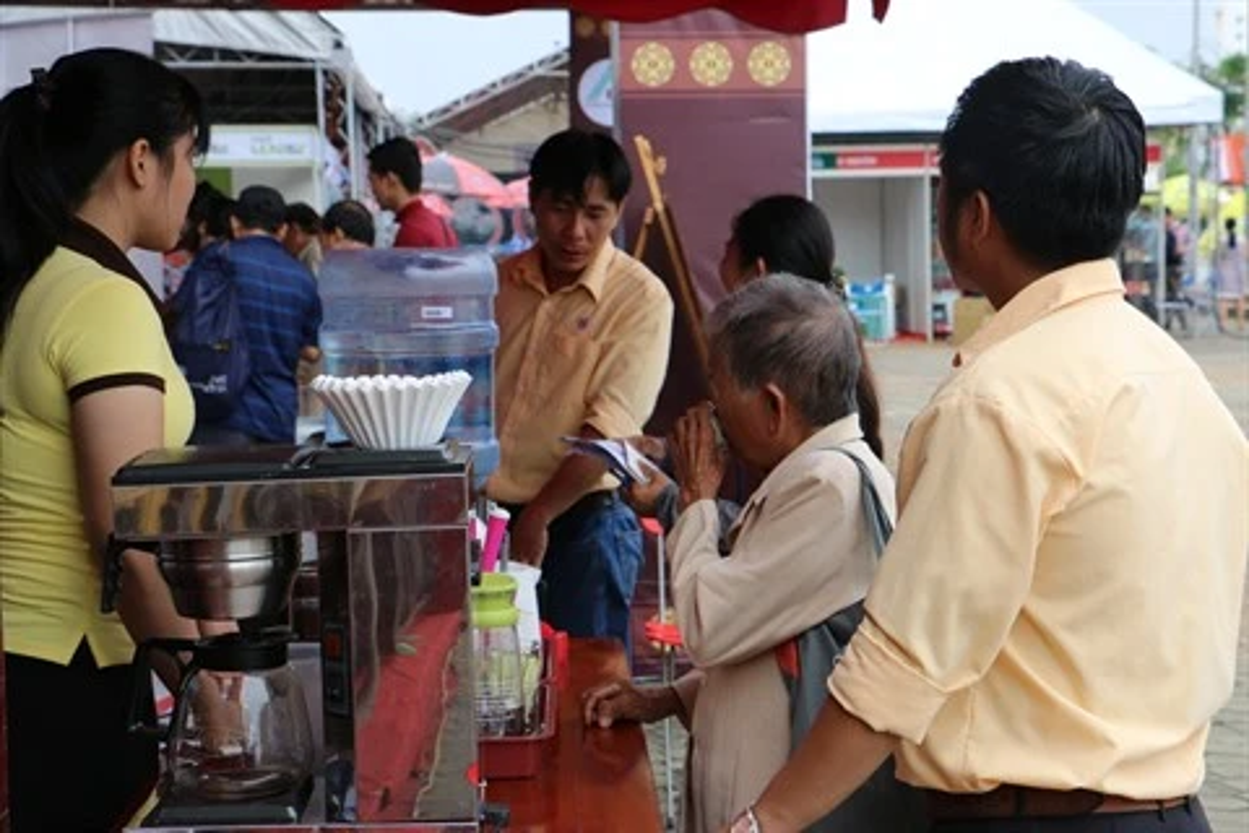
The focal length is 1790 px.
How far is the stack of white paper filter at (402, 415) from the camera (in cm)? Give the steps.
Opposite edges: (313, 390), (471, 383)
True span: about 18.0 cm
Apparent span = sqrt((471 - 313)^2 + (390 - 383)^2) = 158 px
Distance = focal length * true span / apparent span = 1790 * 18.0 / 158 = 203.9 cm
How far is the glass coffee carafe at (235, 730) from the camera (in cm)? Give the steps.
Opposite edges: (232, 633), (232, 802)
True span: about 18.6 cm
Apparent span = 802 - 633 = 169 px
Distance = focal length * true span / apparent span = 1790 * 18.6 / 169 = 197.0 cm
